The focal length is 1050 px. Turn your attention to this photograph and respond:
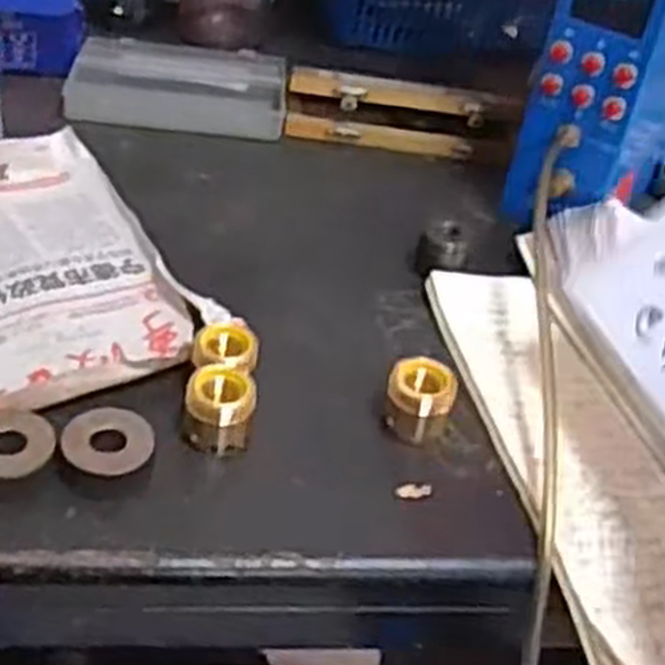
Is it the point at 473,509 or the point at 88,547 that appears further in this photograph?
the point at 473,509

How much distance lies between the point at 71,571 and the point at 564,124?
15.10 inches

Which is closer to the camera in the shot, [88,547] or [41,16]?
[88,547]

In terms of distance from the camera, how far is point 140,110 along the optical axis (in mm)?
717

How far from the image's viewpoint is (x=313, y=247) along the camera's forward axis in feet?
2.075

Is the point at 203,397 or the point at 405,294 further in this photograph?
the point at 405,294

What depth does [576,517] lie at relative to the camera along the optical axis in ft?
1.578

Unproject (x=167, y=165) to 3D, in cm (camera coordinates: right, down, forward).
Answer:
(-11.0, -11.1, 68.6)

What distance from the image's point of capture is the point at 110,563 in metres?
0.429

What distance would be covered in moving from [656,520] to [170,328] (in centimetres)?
25.4

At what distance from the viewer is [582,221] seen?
0.638 metres

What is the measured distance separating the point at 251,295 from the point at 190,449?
0.126m

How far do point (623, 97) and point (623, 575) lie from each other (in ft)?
0.930

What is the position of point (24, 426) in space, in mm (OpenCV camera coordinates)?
(-135, 41, 457)

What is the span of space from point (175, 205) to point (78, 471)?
9.52 inches

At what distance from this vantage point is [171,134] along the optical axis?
72.7 centimetres

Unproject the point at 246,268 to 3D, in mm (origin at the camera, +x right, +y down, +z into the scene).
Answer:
(-50, -37, 600)

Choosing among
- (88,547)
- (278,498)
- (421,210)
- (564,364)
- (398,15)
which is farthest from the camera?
(398,15)

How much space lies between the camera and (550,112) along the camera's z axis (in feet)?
2.055

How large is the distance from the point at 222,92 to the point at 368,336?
26.9 cm

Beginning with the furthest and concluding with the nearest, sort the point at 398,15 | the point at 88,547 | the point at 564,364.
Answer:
the point at 398,15
the point at 564,364
the point at 88,547

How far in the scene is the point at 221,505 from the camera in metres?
0.463

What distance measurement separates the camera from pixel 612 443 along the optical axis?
52.8 cm
